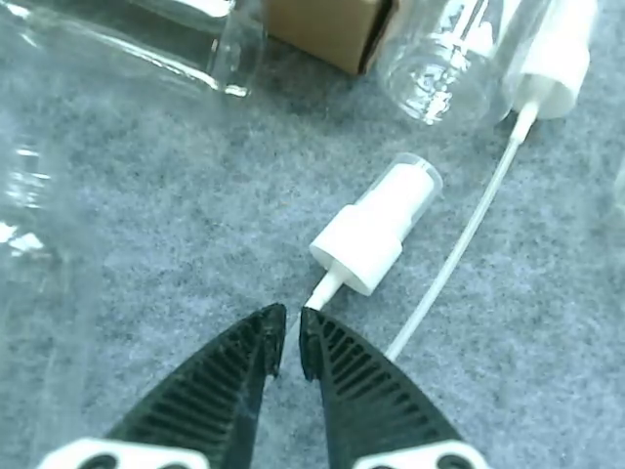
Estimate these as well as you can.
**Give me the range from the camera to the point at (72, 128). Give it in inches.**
5.5

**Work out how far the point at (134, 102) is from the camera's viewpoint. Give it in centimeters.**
14.3

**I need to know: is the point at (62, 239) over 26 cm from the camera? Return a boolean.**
False

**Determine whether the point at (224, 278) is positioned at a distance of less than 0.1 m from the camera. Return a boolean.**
False

